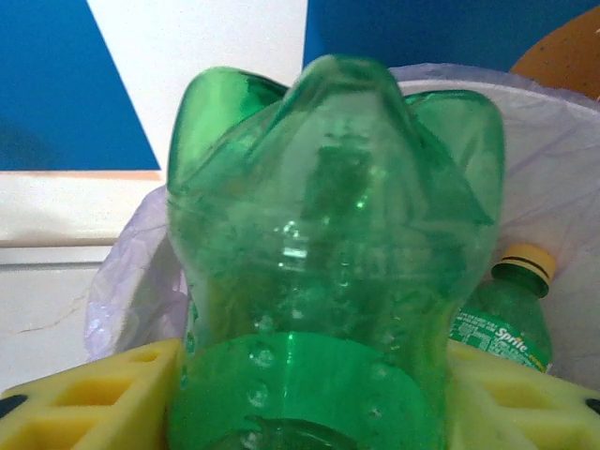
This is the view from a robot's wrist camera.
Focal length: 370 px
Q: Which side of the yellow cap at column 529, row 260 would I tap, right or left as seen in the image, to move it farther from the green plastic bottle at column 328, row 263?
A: left
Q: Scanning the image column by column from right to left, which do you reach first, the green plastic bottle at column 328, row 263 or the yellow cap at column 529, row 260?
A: the yellow cap
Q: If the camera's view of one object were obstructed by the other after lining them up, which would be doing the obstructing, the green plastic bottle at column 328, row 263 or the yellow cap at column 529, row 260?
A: the green plastic bottle
